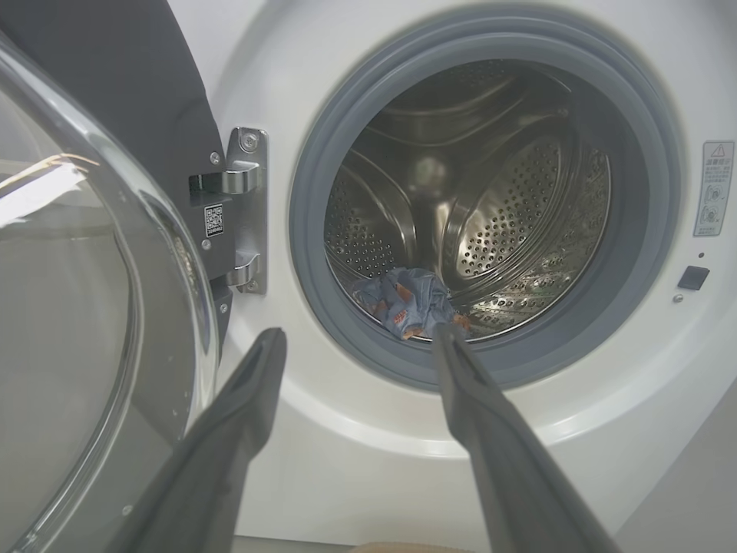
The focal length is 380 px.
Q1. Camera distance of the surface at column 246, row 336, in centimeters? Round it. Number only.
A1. 33

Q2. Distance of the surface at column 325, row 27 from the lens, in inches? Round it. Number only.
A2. 9

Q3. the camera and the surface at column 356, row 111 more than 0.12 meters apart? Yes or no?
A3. yes

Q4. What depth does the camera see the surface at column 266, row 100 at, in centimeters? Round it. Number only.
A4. 24

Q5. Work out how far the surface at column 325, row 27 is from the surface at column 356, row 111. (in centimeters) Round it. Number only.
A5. 5

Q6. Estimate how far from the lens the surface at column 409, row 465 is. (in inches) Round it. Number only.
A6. 16

